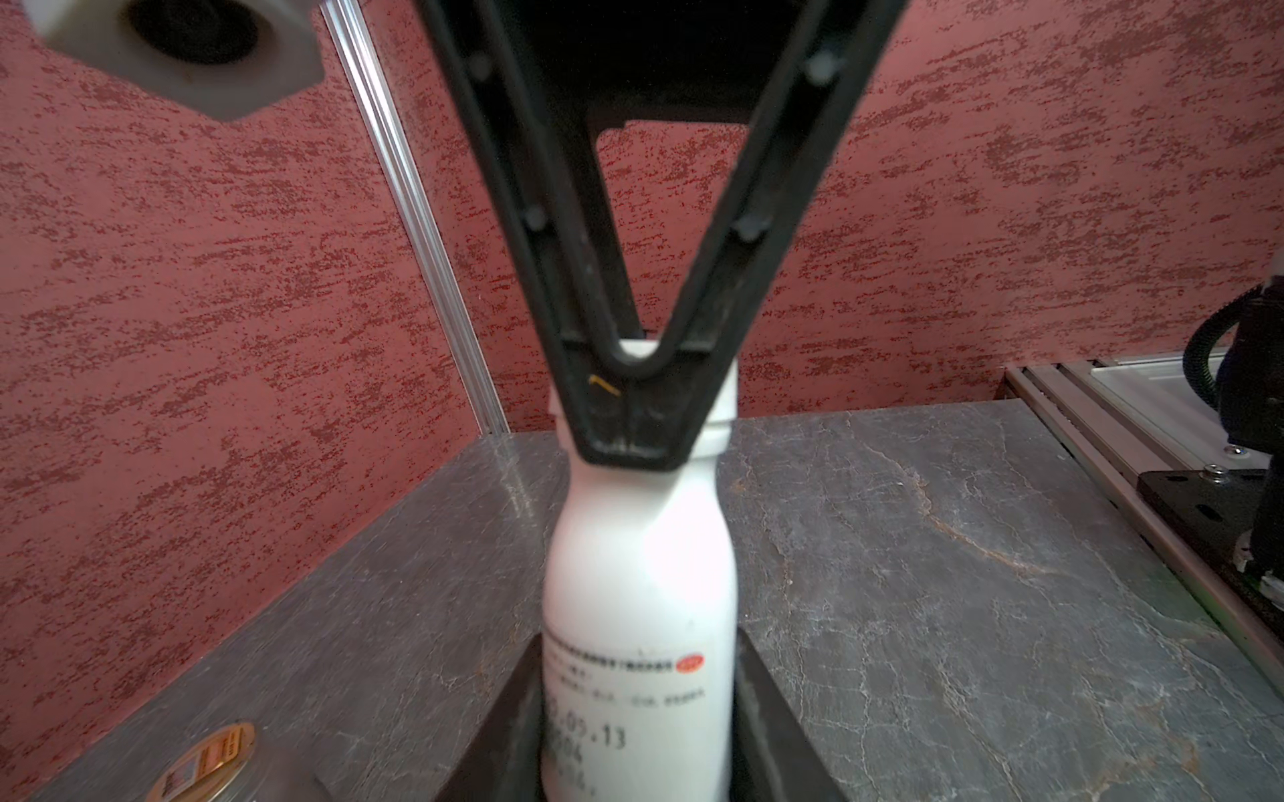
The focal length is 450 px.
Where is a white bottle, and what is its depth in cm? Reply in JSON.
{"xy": [639, 580], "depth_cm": 6.8}
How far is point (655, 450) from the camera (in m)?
0.061
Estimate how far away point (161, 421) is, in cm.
41.1
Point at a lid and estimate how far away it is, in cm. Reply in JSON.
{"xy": [211, 764], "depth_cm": 18.5}
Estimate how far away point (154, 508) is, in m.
0.404
